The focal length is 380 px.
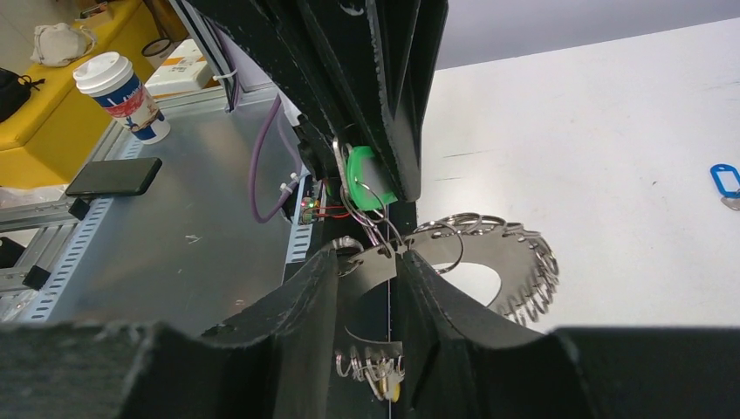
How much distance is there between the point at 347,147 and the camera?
5.03 inches

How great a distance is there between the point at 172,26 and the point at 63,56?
29.81 inches

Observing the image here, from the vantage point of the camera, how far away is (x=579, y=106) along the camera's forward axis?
0.520m

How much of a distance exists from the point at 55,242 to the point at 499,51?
0.800 m

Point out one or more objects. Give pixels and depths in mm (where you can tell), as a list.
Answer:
- keyring (489, 266)
- paper cup (117, 85): 602 mm
- phone (113, 177): 639 mm
- green key (366, 175): 131 mm
- yellow key (393, 386)
- blue key (724, 181)

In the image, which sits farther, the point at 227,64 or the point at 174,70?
the point at 174,70

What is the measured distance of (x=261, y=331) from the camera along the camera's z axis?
7.2 centimetres

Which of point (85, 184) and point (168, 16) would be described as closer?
point (85, 184)

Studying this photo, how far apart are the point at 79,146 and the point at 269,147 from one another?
1972mm

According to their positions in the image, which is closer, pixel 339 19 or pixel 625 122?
pixel 339 19

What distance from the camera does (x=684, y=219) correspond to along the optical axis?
390mm

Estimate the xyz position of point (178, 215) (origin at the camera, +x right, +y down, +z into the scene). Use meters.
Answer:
(-0.291, 0.004, 0.569)

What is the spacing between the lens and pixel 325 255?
134mm

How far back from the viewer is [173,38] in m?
2.584

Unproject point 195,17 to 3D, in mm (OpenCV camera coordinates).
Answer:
(-287, -319, 611)

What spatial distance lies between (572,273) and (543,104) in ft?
0.888

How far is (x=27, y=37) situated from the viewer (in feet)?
7.333

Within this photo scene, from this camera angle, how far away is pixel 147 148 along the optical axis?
0.695m
